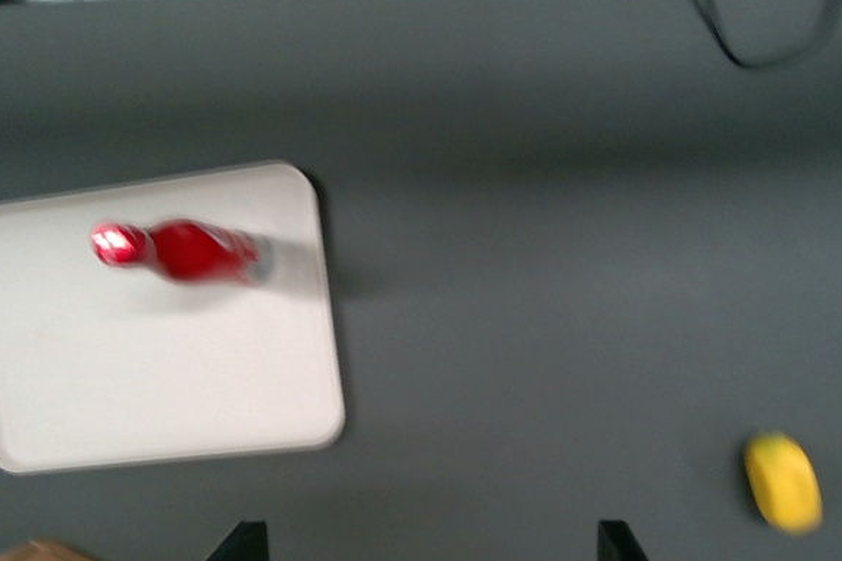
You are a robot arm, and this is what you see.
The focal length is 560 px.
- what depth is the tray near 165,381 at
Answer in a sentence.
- The camera is separated from the tray near 165,381 by 54.2 centimetres.
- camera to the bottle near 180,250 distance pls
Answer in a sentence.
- Along the camera's viewing axis, the bottle near 180,250 is 40.6 centimetres out.
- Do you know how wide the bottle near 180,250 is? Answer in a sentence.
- The width across the bottle near 180,250 works out to 4.7 centimetres.
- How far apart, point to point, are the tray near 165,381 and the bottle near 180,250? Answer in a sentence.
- The tray near 165,381 and the bottle near 180,250 are 19.2 centimetres apart.
